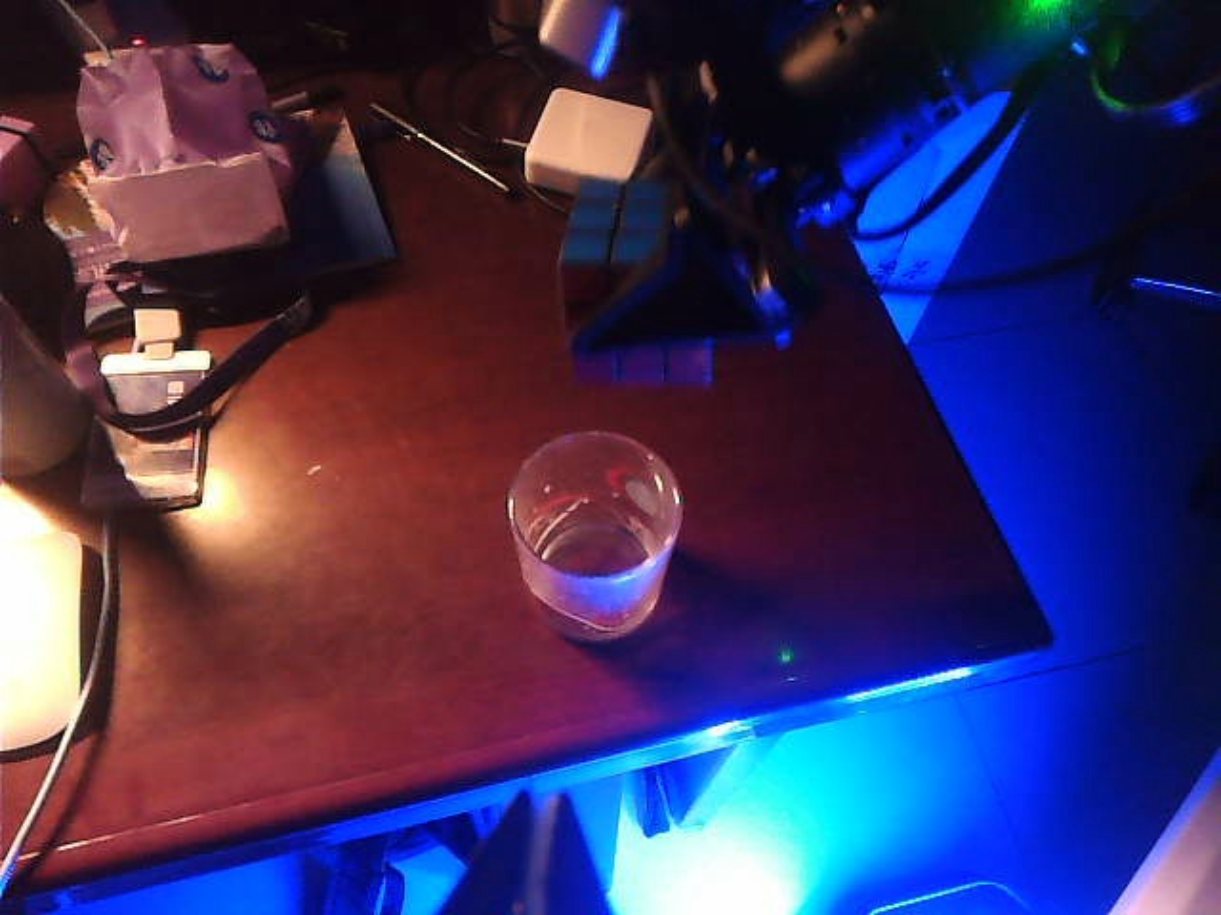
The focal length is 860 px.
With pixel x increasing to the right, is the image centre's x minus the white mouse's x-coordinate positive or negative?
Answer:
positive
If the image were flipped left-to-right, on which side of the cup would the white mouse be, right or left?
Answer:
right
